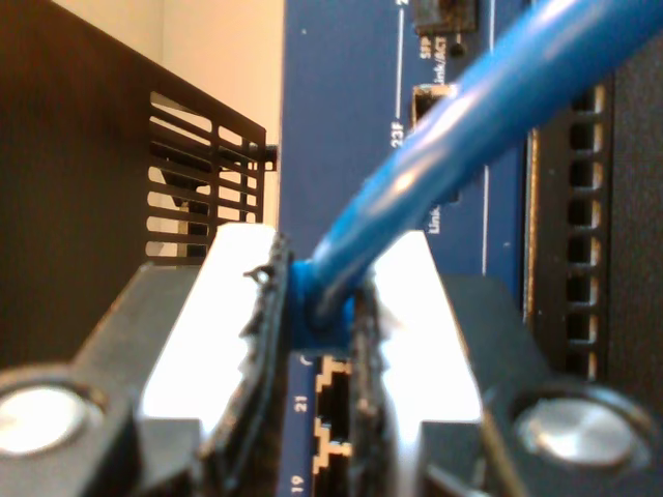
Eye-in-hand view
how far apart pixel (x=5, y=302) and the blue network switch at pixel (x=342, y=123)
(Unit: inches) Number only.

8.2

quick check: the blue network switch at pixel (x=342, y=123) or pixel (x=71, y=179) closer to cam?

blue network switch at pixel (x=342, y=123)

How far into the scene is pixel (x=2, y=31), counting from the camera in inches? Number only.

10.2

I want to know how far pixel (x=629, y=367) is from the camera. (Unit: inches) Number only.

3.9

